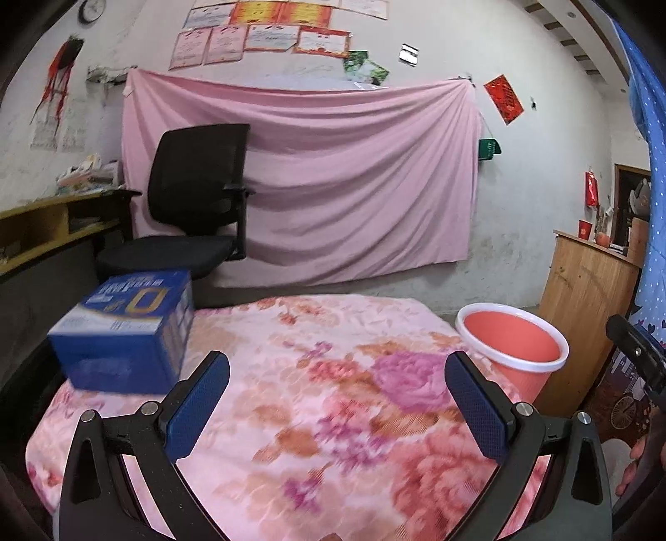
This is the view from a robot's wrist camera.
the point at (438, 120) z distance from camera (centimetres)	106.1
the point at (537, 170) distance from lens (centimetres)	129.4
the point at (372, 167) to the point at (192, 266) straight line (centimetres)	87.6
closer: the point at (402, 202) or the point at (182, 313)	point at (182, 313)
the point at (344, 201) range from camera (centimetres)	112.1
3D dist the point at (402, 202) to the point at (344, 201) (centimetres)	28.5
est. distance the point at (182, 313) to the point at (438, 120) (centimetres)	139.2
